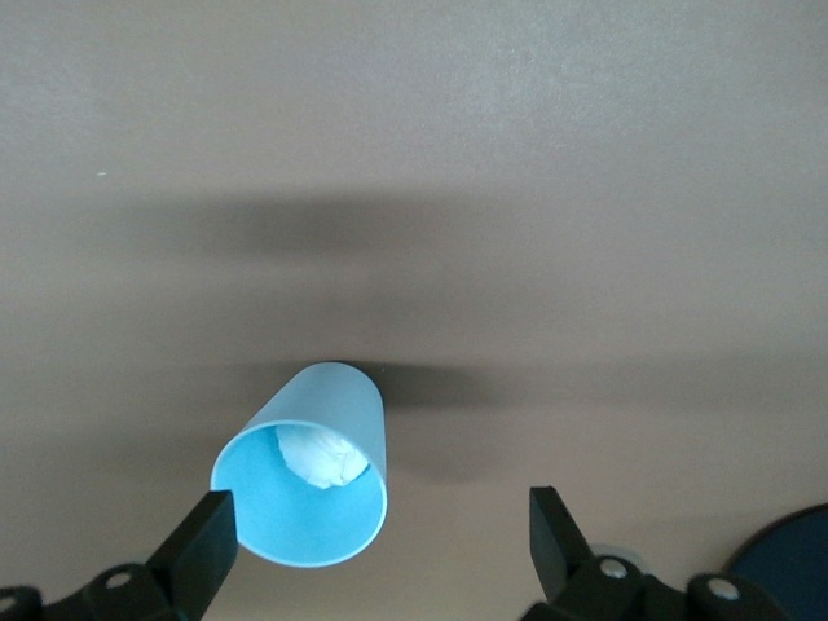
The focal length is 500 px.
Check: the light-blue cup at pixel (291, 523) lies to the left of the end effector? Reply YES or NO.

YES.

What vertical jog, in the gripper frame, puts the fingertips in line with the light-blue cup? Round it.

6 centimeters down.

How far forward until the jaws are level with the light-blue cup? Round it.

Roughly 8 centimeters.

